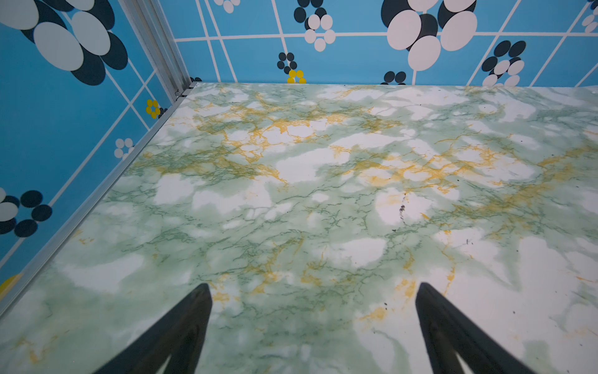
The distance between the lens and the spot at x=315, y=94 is 368 millimetres.
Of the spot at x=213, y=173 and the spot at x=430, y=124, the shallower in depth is the spot at x=213, y=173.
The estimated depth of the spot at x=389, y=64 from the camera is 396 millimetres.
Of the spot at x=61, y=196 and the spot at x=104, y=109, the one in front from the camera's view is the spot at x=61, y=196.
